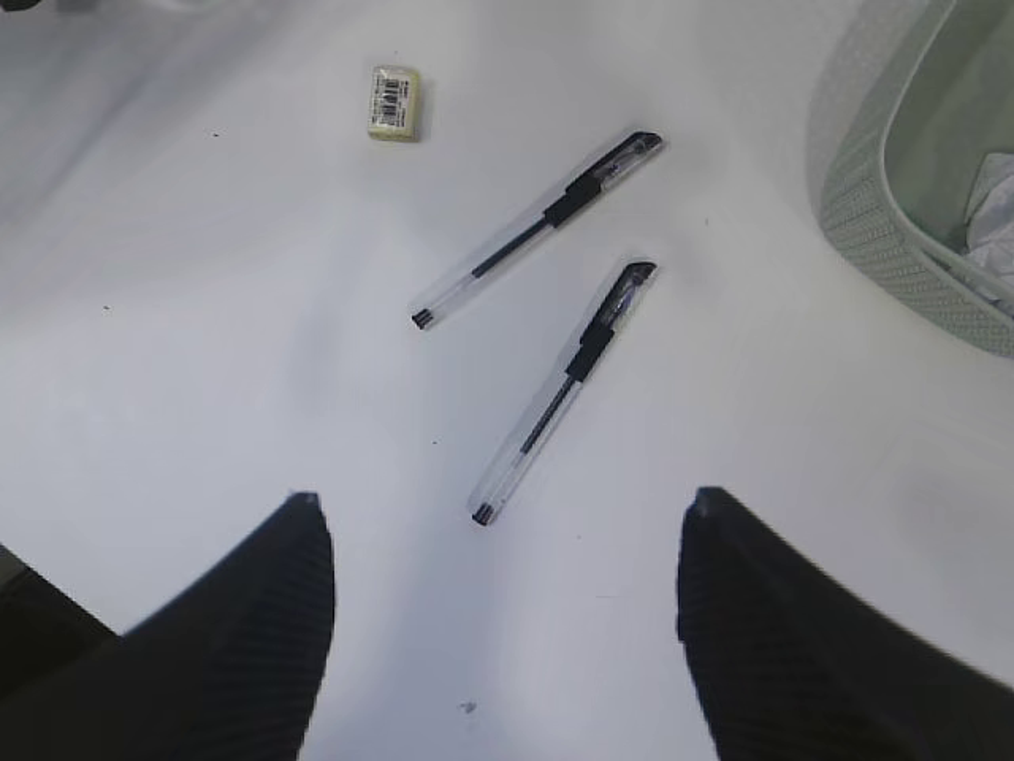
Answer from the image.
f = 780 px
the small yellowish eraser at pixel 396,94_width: 2 cm
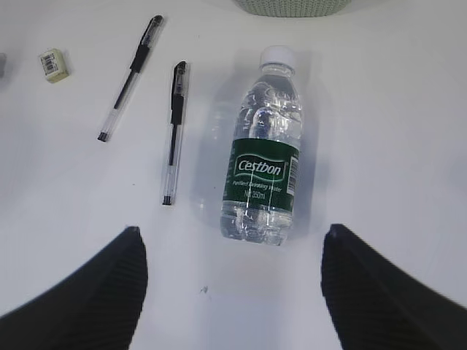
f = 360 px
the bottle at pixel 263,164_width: 6 cm
